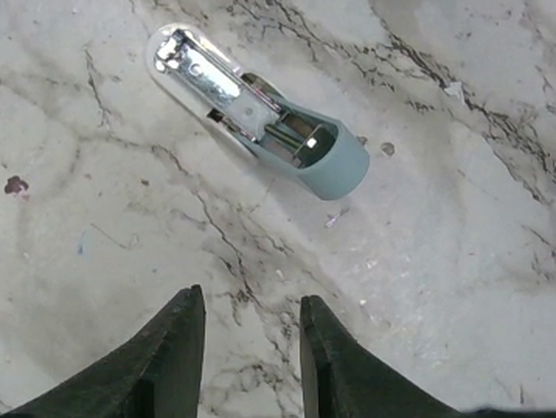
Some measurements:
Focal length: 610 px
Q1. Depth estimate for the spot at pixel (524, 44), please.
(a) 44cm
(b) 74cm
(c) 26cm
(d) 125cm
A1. c

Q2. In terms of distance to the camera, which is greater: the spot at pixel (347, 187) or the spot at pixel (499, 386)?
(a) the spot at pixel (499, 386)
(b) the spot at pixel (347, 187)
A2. a

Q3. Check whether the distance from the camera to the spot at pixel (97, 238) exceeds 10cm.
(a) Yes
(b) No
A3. a

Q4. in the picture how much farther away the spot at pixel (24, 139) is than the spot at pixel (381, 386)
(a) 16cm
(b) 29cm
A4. a

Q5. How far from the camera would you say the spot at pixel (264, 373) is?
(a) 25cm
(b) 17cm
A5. a

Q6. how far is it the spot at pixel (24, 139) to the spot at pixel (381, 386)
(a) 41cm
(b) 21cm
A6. b

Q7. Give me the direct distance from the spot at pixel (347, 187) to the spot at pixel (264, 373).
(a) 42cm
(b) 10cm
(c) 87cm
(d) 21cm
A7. b

